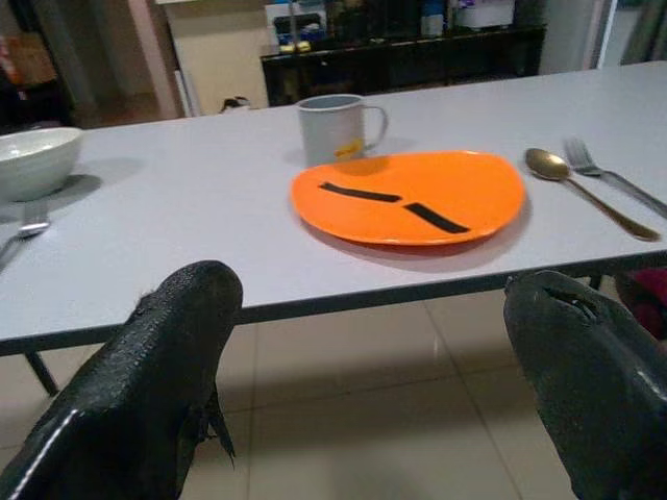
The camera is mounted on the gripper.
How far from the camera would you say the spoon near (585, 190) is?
0.401 m.
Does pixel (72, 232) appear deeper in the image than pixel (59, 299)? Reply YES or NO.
YES.
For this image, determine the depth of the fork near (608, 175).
0.428 m.
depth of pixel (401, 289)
0.305 m.
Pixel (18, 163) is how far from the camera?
0.492 m.
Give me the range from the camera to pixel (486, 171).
0.438 m.
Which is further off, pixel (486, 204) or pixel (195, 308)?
Pixel (486, 204).
